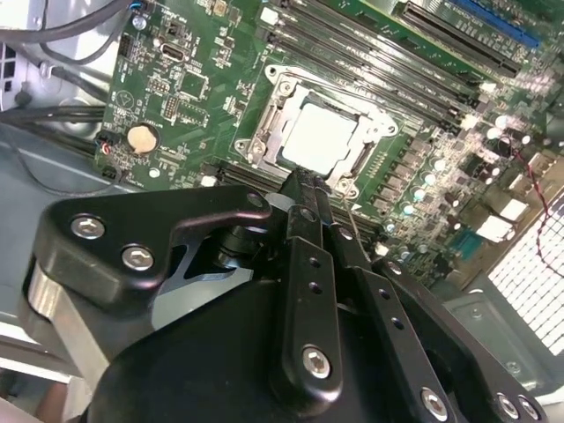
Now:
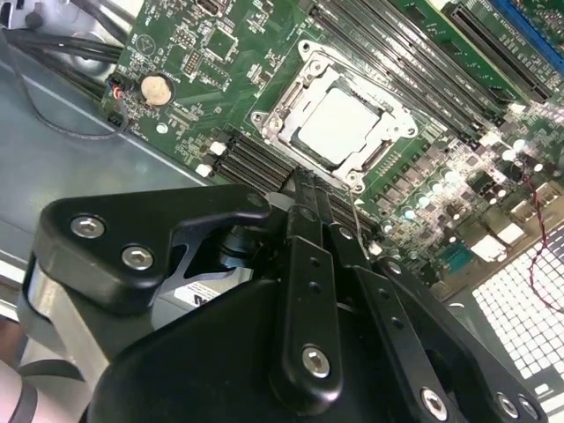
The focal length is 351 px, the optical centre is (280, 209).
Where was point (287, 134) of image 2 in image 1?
[272, 155]
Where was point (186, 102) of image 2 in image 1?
[172, 144]
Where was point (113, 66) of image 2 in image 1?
[99, 124]
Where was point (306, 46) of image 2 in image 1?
[272, 70]
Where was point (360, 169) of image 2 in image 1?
[350, 175]
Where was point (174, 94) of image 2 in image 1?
[159, 139]
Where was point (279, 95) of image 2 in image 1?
[257, 120]
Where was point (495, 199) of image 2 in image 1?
[491, 178]
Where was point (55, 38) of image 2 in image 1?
[44, 110]
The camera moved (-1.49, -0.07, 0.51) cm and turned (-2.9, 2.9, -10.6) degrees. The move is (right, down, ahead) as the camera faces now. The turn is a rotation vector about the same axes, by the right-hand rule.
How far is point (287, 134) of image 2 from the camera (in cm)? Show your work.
In image 1: (272, 155)
Lens distortion: small
Without the rotation = (272, 155) rotated by (2.9, -2.9, 10.6) degrees = (266, 134)
Disparity in x = 266 - 287 = -21 px
Pixels from centre = 266 - 280 = -14 px
Depth = (focal length * move right - pixels from centre * move ahead) / disparity = (351 * (-1.49) - (-14) * 0.51) / (-21) = (-522.99 - (-7.14)) / (-21) = -515.85 / (-21) = 24.6 cm
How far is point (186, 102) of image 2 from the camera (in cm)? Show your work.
In image 1: (172, 144)
Lens distortion: small
Without the rotation = (172, 144) rotated by (2.9, -2.9, 10.6) degrees = (167, 103)
Disparity in x = 167 - 186 = -19 px
Pixels from centre = 167 - 280 = -113 px
Depth = (focal length * move right - pixels from centre * move ahead) / disparity = (351 * (-1.49) - (-113) * 0.51) / (-19) = (-522.99 - (-57.63)) / (-19) = -465.36 / (-19) = 24.5 cm
